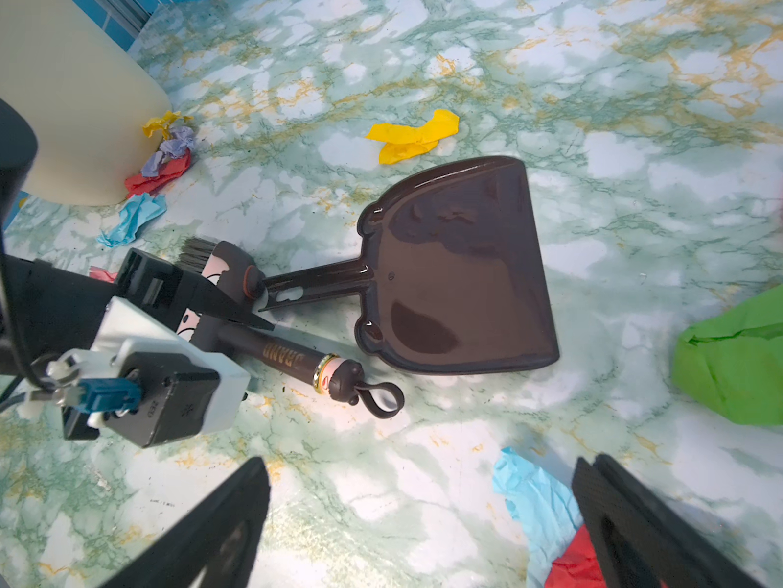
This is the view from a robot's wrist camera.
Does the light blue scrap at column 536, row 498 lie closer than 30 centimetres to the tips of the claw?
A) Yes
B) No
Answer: A
